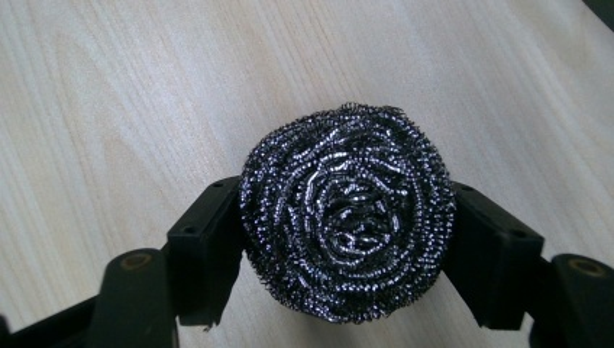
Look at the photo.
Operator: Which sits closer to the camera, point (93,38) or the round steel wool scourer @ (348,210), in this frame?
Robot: The round steel wool scourer @ (348,210).
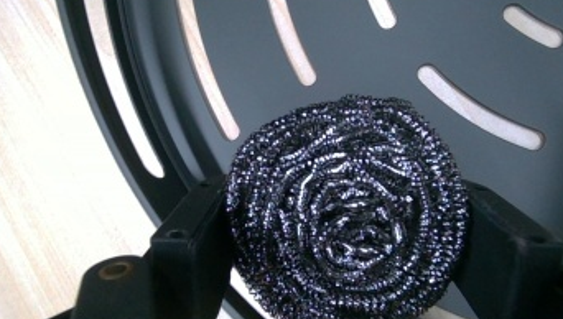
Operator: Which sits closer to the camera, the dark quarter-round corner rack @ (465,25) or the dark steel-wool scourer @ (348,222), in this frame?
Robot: The dark steel-wool scourer.
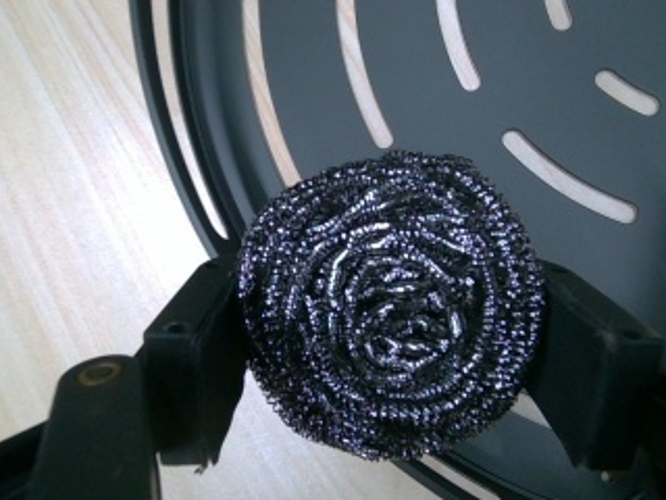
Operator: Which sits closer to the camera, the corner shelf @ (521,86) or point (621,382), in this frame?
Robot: Point (621,382).
